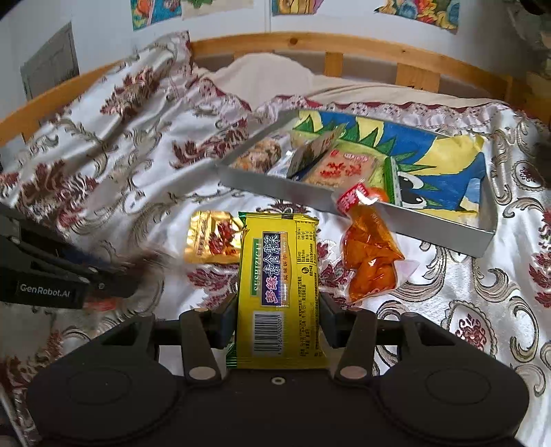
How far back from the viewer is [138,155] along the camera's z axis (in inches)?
14.24

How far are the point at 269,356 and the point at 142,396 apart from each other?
0.279ft

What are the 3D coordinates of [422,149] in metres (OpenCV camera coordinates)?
(0.245, -0.151, 0.374)

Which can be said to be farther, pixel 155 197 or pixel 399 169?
pixel 399 169

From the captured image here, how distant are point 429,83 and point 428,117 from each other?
17.9 cm

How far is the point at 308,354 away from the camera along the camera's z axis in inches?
4.83

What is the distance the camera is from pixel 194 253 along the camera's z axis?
26.2 centimetres

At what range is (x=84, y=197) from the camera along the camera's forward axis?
0.327 m

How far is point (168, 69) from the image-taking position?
507mm

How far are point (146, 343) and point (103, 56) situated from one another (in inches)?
50.86

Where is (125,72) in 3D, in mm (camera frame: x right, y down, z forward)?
(-358, -386, 428)

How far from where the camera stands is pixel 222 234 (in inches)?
10.58

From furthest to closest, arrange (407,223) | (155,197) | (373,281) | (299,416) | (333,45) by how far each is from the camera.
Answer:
(333,45)
(155,197)
(407,223)
(373,281)
(299,416)

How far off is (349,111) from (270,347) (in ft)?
1.659

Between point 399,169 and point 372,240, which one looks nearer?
point 372,240

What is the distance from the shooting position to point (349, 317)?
0.101 metres

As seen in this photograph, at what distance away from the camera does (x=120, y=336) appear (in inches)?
2.77

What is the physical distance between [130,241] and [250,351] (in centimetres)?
21.7

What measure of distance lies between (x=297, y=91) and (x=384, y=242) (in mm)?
457

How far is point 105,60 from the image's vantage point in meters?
0.734

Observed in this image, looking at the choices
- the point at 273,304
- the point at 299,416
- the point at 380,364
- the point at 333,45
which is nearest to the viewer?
the point at 299,416

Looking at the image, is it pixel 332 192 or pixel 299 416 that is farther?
pixel 332 192

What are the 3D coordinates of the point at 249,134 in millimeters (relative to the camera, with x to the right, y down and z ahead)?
(-54, -189, 445)
